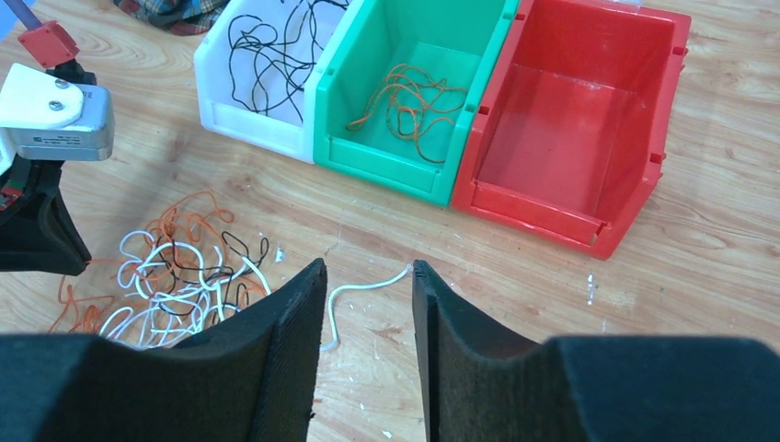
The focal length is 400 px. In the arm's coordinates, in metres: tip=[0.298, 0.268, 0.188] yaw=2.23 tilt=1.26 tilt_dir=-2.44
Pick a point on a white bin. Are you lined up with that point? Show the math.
White bin: pixel (269, 122)
Spot straight below the gripper: (409, 329)
Offset right in the image ≈ -0.114 m
Offset up in the image ≈ 0.168 m
Image right, in the arm's axes = (cos(yaw), sin(yaw)) = (cos(2.23), sin(2.23)) = (-0.612, 0.790)
Image up, in the arm's axes = (-sin(yaw), cos(yaw)) = (-0.790, -0.612)
Move = offset right * image right + offset up * image up = -0.114 * (-0.612, 0.790) + 0.168 * (-0.790, -0.612) = (-0.063, -0.193) m
Target = tip + move = (0.298, 0.268) + (-0.063, -0.193) = (0.235, 0.075) m
Length of the move = sqrt((-0.063)^2 + (-0.193)^2) = 0.203 m
Lined up (within 0.02 m)? 0.203 >= 0.02, so no
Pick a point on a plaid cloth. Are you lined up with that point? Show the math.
Plaid cloth: pixel (185, 17)
Spot straight below the gripper: (409, 329)
Offset right in the image ≈ -0.245 m
Offset up in the image ≈ 0.337 m
Image right, in the arm's axes = (cos(yaw), sin(yaw)) = (cos(2.23), sin(2.23)) = (-0.612, 0.790)
Image up, in the arm's axes = (-sin(yaw), cos(yaw)) = (-0.790, -0.612)
Move = offset right * image right + offset up * image up = -0.245 * (-0.612, 0.790) + 0.337 * (-0.790, -0.612) = (-0.116, -0.400) m
Target = tip + move = (0.298, 0.268) + (-0.116, -0.400) = (0.182, -0.132) m
Length of the move = sqrt((-0.116)^2 + (-0.400)^2) = 0.416 m
Lined up (within 0.02 m)? 0.416 >= 0.02, so no
